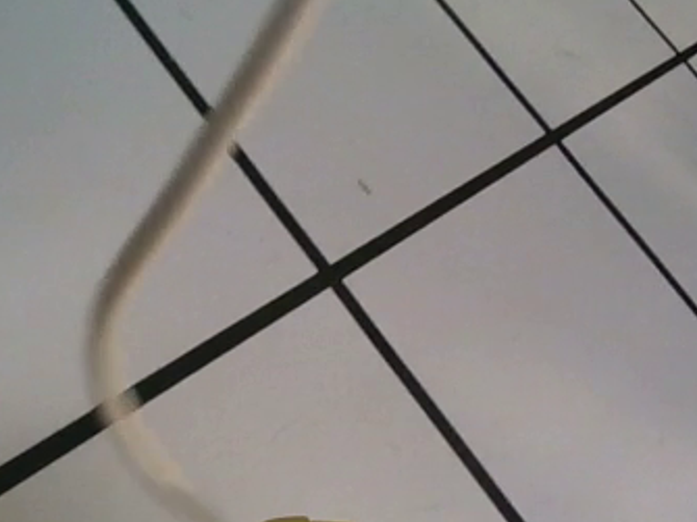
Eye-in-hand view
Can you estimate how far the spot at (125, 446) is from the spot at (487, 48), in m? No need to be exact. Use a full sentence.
A straight line from the spot at (487, 48) to the spot at (125, 446) would be 0.17 m long.
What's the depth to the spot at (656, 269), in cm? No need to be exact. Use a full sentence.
The camera sees the spot at (656, 269) at a depth of 24 cm.
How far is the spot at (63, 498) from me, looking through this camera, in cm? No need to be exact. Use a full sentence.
The estimated depth of the spot at (63, 498) from the camera is 12 cm.
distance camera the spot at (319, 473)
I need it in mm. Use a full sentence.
From the lens, the spot at (319, 473) is about 150 mm away.
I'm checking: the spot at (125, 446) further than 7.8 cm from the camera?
yes
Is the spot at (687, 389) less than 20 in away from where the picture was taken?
yes
